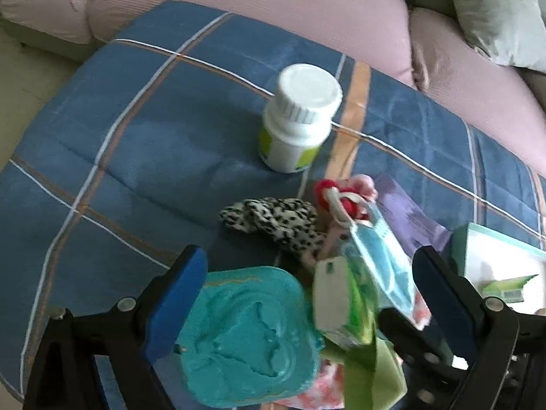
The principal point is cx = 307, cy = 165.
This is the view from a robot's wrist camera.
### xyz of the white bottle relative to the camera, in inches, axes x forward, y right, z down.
(7.5, 0.0, -2.1)

